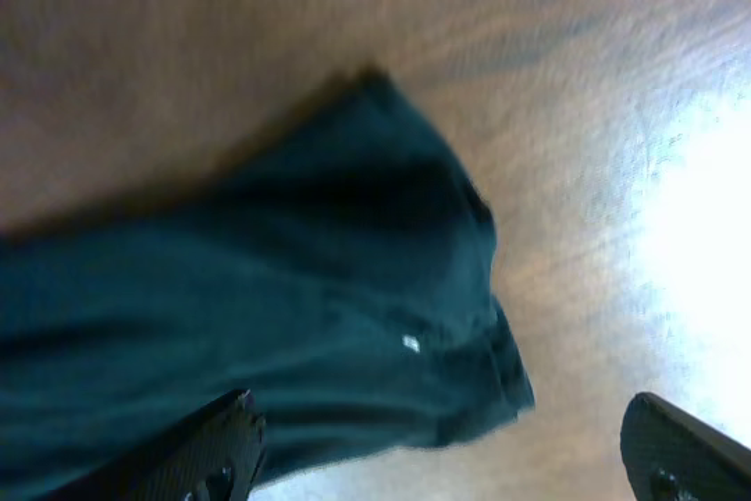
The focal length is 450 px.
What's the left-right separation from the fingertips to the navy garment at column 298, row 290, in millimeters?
Estimate: 57 mm left.
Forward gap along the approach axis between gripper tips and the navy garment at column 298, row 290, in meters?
About 0.084 m, forward only.
